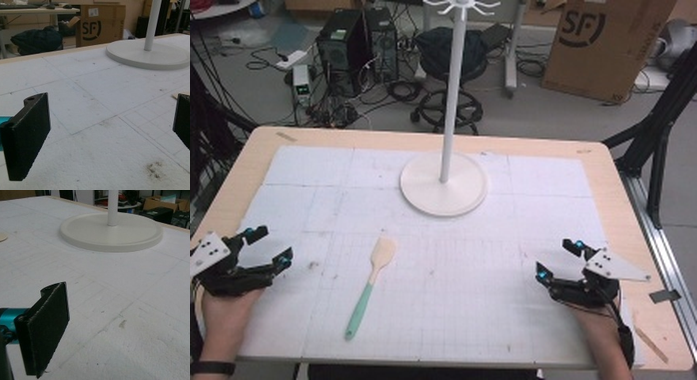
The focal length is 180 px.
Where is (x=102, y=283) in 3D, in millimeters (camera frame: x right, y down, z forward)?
(10, -2, 219)

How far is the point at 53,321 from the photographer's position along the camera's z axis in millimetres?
84

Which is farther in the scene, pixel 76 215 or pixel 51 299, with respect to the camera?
pixel 76 215

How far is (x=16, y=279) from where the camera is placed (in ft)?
0.762

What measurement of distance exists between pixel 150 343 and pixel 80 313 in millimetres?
72

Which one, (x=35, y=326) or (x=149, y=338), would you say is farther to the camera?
(x=149, y=338)

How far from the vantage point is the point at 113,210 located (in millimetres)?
343

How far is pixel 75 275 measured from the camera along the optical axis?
23.6 centimetres

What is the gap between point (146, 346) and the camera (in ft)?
0.472

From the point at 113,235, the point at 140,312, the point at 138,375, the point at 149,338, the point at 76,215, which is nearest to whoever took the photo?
the point at 138,375

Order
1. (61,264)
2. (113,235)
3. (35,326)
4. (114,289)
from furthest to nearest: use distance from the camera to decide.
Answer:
(113,235) → (61,264) → (114,289) → (35,326)

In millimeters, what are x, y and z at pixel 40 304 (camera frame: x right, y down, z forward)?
(-22, 8, 76)

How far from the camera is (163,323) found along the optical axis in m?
0.163

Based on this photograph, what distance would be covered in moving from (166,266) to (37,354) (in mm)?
227

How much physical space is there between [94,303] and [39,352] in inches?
4.78

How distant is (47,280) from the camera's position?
0.227 metres

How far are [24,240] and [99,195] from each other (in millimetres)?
2888

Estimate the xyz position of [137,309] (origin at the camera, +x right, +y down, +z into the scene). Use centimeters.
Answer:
(4.4, 2.5, 18.0)

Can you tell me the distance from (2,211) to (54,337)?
52.5 centimetres

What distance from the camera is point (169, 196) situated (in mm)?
2458

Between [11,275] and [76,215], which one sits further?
[76,215]

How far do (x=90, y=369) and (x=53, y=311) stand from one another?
0.070 meters

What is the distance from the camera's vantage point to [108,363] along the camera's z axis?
0.439 feet
